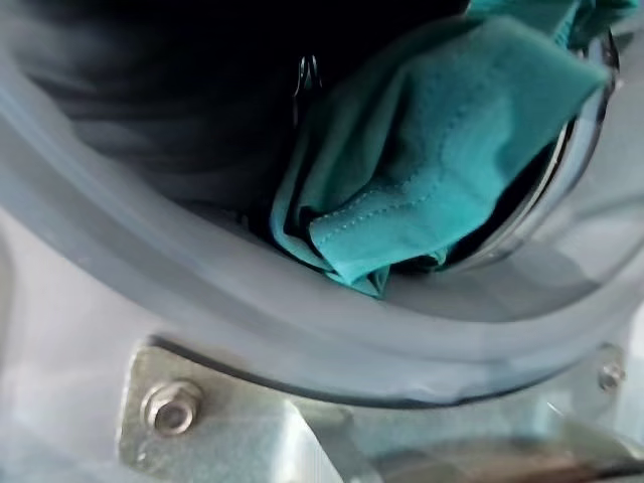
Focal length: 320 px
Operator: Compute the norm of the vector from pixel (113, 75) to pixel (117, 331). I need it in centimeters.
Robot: 5.9 cm
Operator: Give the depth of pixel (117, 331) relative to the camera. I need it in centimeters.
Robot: 7.5 cm
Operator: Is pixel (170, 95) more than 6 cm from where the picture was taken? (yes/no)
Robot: Yes
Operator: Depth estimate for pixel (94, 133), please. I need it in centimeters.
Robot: 7.1 cm
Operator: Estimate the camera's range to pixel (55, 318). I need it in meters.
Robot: 0.071 m
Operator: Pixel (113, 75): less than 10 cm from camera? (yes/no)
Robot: Yes
